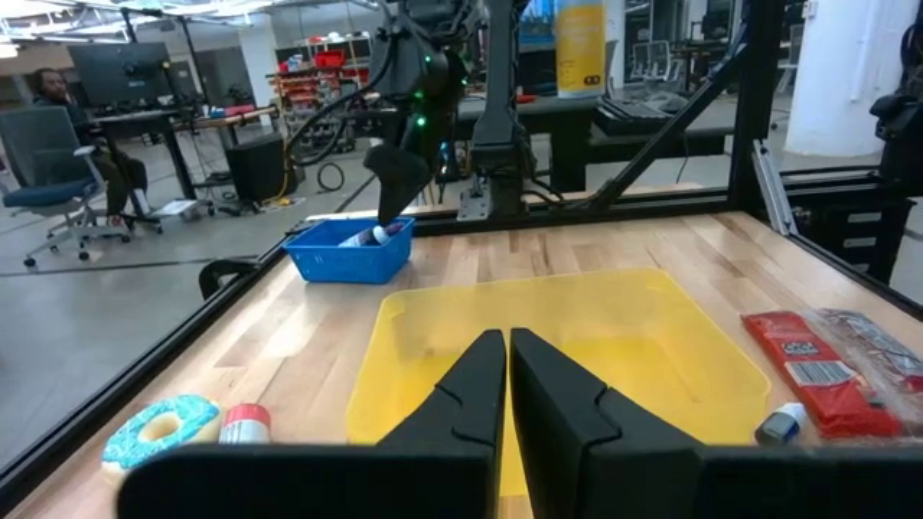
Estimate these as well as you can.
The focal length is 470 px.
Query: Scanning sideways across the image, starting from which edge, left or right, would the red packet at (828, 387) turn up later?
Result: left
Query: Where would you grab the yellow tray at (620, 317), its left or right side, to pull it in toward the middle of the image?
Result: left
